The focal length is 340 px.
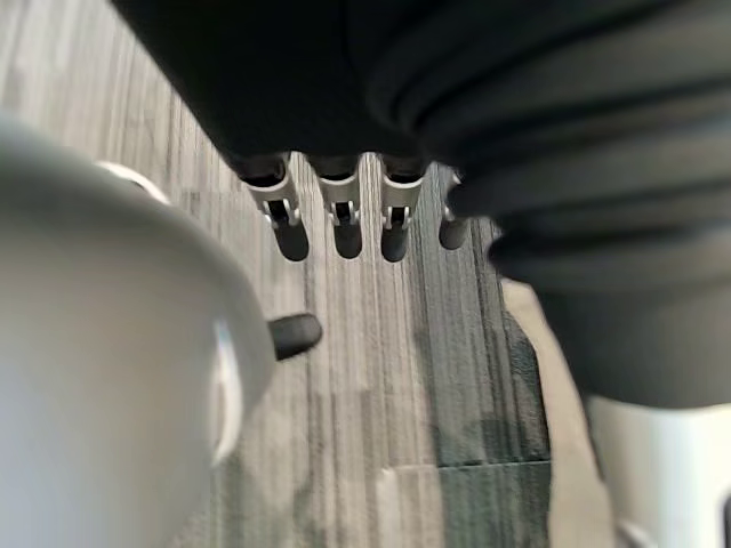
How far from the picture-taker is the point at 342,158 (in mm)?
120

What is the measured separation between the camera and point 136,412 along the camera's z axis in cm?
11.7

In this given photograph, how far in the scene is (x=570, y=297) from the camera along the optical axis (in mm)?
64

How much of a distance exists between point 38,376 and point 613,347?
0.138 m

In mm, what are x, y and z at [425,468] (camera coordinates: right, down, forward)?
(78, 287, 542)

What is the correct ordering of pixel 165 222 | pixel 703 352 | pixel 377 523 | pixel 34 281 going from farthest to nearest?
pixel 377 523 > pixel 165 222 > pixel 34 281 > pixel 703 352

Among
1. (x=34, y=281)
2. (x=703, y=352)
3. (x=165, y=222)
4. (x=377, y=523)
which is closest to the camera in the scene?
(x=703, y=352)

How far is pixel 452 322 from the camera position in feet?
1.932

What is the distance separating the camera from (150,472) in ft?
0.415

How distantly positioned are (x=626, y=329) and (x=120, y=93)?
0.809 metres

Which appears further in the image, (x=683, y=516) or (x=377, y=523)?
(x=377, y=523)

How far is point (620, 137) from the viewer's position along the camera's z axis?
0.051 m

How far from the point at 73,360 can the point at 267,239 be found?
19.59 inches

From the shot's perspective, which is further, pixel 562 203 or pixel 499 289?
pixel 499 289

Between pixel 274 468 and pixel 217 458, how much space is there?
1.367 feet

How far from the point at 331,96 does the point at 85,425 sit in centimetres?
11.6

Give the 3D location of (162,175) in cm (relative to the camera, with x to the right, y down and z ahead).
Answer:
(-35.4, -18.3, 57.8)

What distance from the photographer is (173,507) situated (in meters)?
0.140

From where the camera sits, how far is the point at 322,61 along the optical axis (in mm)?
63

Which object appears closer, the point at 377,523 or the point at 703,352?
the point at 703,352

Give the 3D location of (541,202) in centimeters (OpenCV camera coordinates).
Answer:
(2.8, -1.4, 5.9)

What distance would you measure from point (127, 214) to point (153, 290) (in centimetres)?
3.0

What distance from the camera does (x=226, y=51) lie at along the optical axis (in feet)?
0.206
